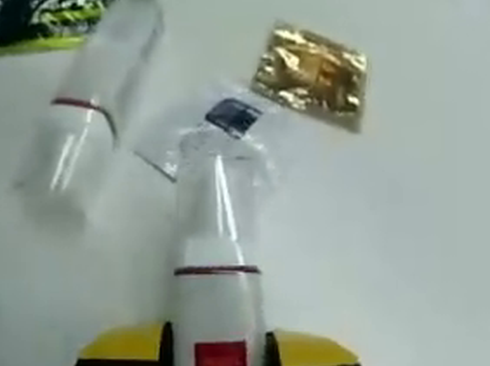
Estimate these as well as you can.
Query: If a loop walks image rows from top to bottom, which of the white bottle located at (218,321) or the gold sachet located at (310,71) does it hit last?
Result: the white bottle
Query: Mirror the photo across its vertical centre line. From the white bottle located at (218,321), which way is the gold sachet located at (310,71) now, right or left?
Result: left
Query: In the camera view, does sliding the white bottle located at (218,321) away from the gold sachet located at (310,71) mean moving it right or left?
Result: left
